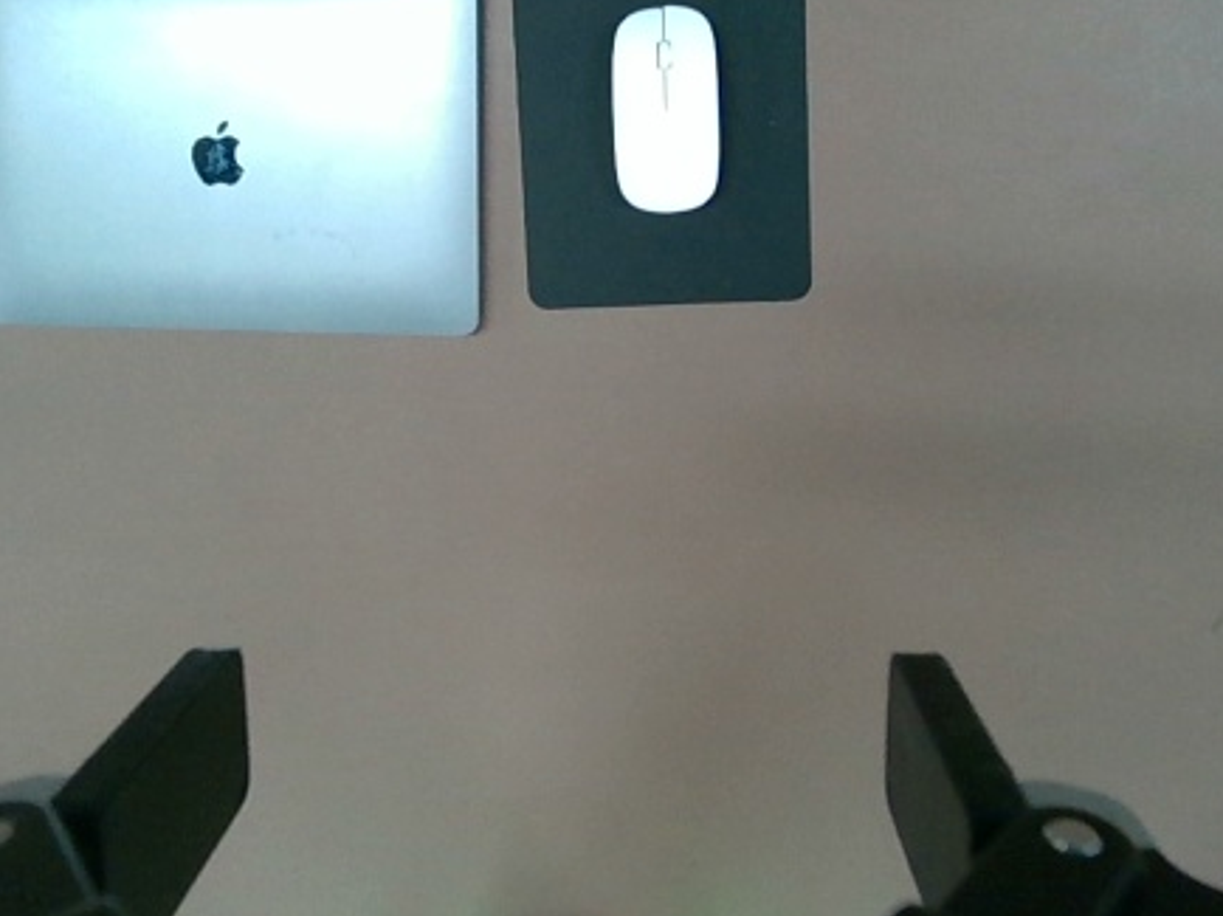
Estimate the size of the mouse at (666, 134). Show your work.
Real size ≈ 11.4 cm
Edge pixels: (666, 7), (666, 212)
Apparent size = 212 - 7 = 205 px
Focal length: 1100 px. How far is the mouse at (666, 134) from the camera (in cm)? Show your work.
Depth = focal length × real size / apparent size = 1100 × 11.4 / 205 = 61.2 cm
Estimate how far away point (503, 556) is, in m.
0.67
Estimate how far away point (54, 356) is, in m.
0.66
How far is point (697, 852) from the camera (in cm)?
69.2
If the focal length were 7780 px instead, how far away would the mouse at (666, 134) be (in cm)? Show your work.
Depth = focal length × real size / apparent size = 7780 × 11.4 / 205 = 432.6 cm
